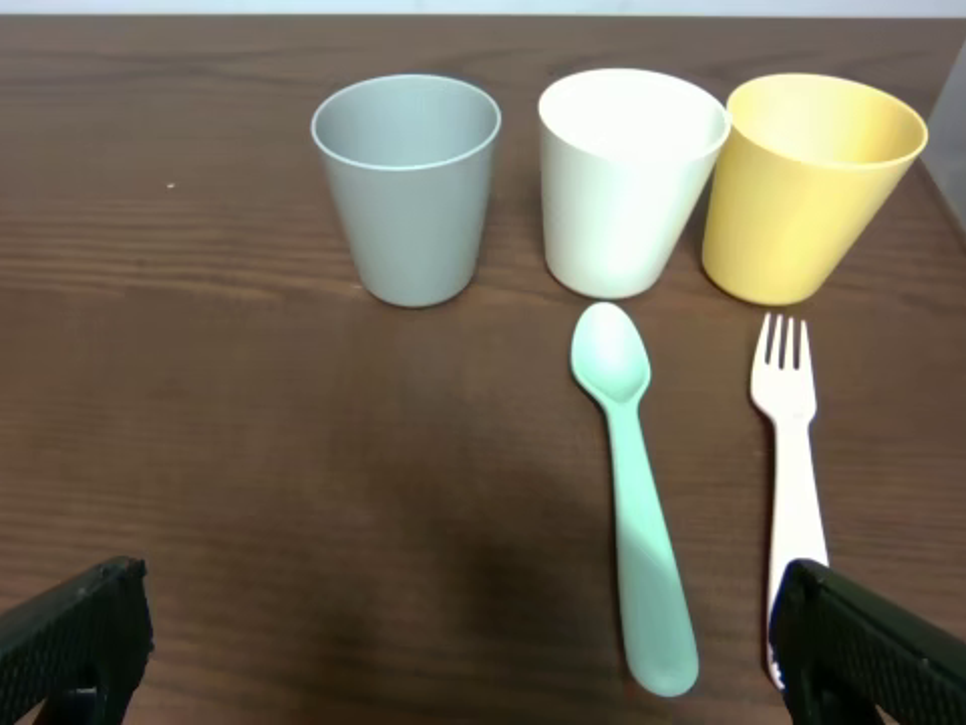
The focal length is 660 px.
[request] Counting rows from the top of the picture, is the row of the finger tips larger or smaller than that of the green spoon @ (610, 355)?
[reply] larger
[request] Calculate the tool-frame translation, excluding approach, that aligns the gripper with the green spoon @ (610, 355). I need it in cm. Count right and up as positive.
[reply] 6.9, -4.8
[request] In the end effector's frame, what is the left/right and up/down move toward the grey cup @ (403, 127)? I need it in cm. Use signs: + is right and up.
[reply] -2.2, 3.7
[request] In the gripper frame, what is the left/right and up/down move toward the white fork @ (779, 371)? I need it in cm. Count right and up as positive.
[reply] 14.2, -5.4
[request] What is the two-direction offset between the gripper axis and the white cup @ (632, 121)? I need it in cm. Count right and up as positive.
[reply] 8.5, 4.0
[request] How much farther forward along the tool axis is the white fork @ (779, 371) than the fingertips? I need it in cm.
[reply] 17.9
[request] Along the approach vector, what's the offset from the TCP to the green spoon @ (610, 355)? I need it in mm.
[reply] 184
